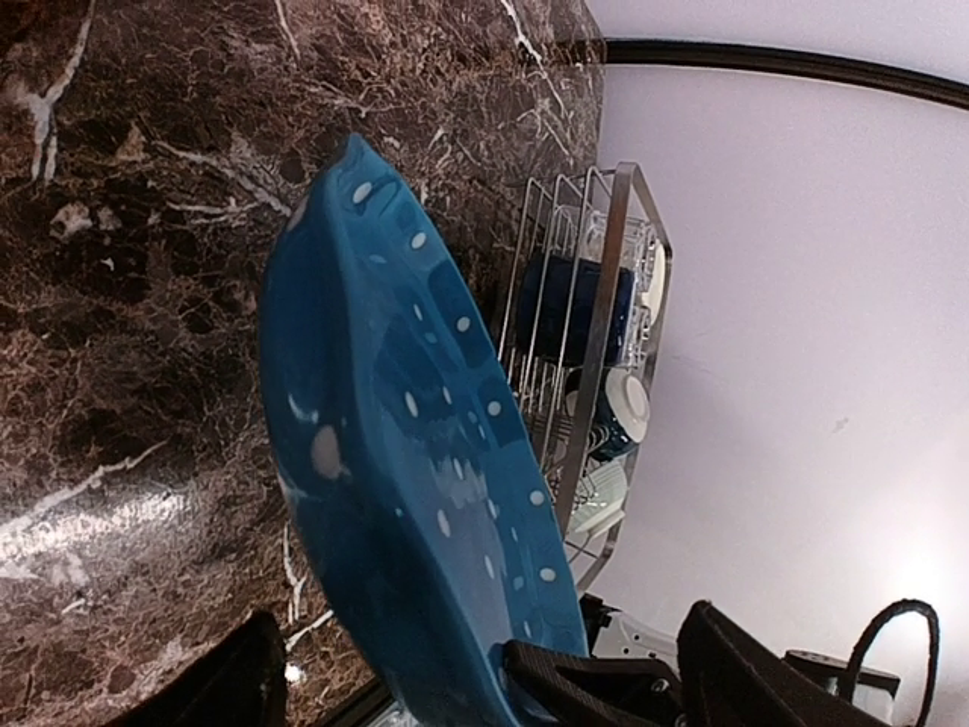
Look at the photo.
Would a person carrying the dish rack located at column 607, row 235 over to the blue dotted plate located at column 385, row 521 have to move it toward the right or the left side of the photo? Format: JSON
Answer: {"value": "left"}
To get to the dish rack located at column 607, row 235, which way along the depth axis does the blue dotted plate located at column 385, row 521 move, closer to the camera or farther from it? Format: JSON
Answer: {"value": "farther"}
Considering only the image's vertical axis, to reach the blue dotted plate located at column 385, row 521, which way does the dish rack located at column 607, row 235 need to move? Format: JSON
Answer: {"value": "down"}
